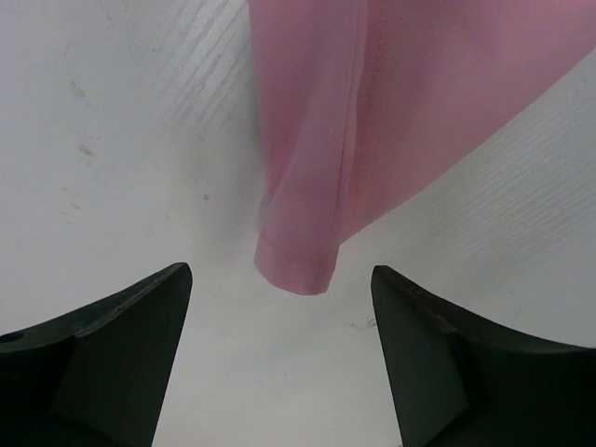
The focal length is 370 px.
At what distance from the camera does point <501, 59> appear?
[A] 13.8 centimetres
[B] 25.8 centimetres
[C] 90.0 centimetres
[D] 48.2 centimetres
A

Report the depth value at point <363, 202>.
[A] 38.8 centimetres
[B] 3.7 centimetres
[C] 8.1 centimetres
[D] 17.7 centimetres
D

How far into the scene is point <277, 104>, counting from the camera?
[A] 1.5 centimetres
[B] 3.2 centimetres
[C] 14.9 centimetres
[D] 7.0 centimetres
C

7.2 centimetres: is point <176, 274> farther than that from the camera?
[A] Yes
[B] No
A

